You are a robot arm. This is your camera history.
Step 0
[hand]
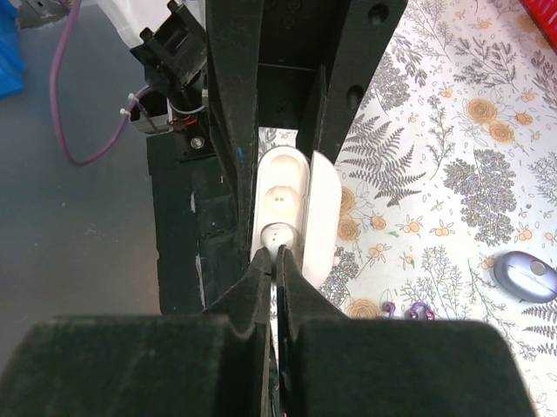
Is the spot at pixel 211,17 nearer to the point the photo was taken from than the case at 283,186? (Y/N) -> Y
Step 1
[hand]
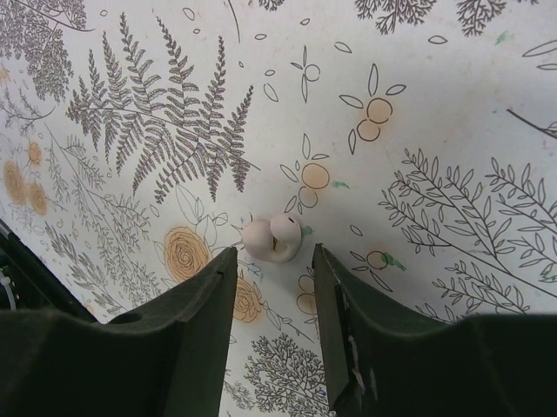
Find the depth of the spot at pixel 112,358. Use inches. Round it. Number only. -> 2
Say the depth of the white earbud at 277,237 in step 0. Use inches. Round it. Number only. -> 6
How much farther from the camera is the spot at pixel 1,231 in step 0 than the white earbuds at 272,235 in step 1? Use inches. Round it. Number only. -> 13
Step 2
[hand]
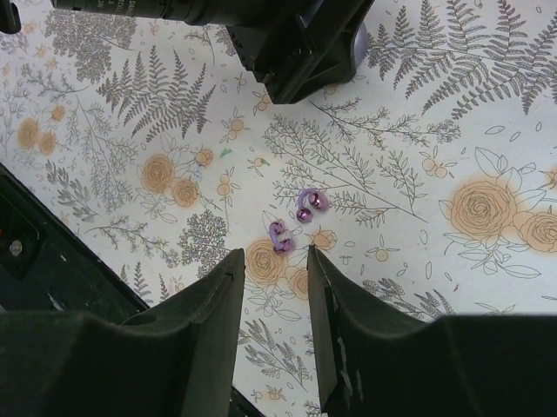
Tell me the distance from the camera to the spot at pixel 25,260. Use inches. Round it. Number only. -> 16
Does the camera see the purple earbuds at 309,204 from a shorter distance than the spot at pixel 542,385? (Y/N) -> N
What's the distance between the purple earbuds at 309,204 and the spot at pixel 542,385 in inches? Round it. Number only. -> 10
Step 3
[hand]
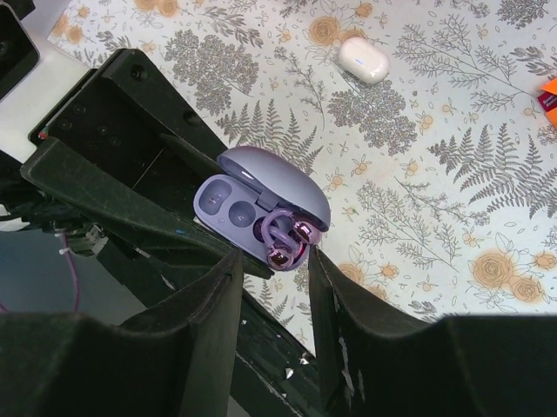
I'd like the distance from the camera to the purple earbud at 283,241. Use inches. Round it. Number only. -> 7
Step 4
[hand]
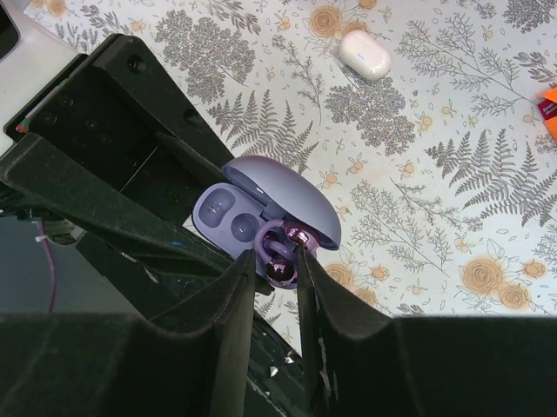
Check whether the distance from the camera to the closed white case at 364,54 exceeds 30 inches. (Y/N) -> N
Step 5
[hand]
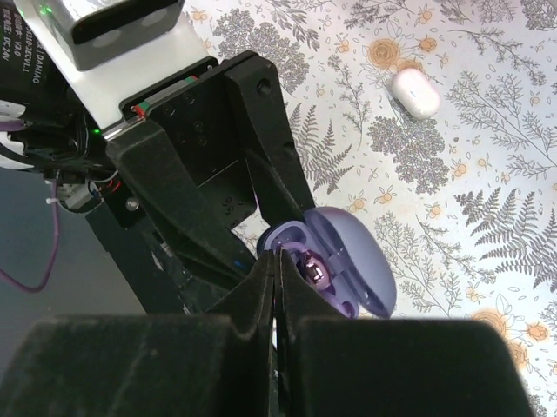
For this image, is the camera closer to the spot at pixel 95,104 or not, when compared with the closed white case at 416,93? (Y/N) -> Y
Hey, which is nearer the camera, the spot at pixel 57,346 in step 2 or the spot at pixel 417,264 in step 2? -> spot at pixel 57,346 in step 2
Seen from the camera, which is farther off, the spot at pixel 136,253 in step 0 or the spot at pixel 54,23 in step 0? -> spot at pixel 54,23 in step 0
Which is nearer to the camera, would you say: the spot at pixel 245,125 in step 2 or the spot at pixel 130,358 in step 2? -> spot at pixel 130,358 in step 2
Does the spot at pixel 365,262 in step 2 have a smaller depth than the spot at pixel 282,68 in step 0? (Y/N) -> N
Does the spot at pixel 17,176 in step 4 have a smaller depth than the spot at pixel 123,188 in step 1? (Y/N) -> Y
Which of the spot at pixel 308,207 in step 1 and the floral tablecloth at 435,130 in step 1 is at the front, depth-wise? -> floral tablecloth at 435,130 in step 1
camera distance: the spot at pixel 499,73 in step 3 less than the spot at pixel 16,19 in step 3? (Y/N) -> N
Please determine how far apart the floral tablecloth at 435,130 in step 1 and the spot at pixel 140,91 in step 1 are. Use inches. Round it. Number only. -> 6
